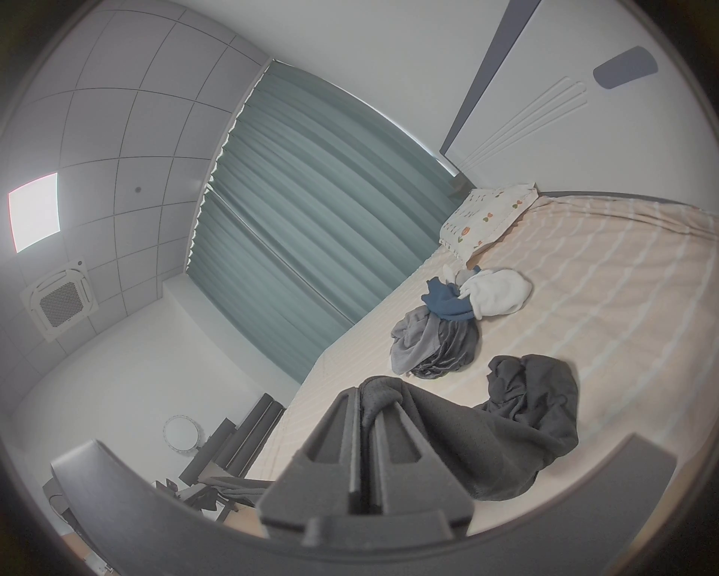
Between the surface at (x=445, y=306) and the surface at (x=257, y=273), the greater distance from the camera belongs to the surface at (x=257, y=273).
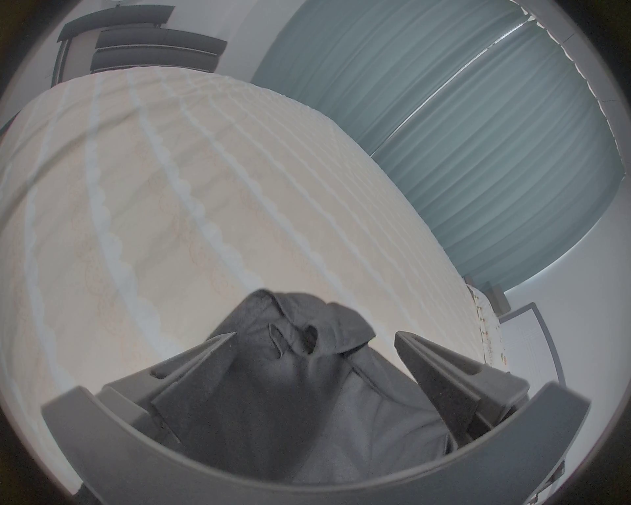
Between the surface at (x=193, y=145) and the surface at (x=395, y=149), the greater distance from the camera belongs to the surface at (x=395, y=149).
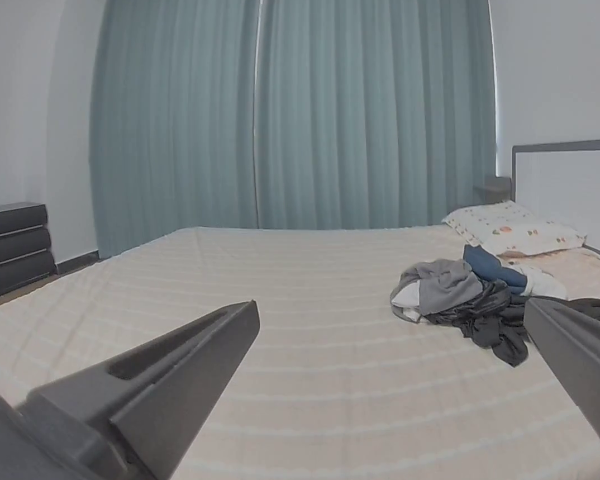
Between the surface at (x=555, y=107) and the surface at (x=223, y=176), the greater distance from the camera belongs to the surface at (x=223, y=176).
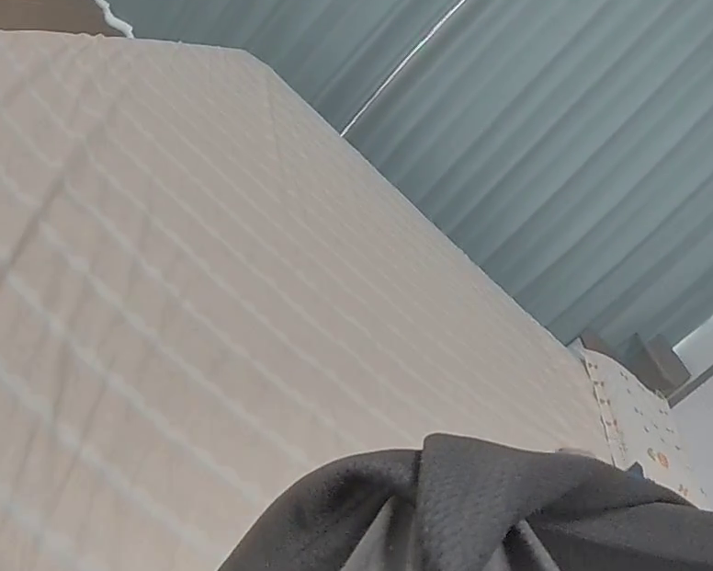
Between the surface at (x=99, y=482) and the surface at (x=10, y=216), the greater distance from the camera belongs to the surface at (x=10, y=216).
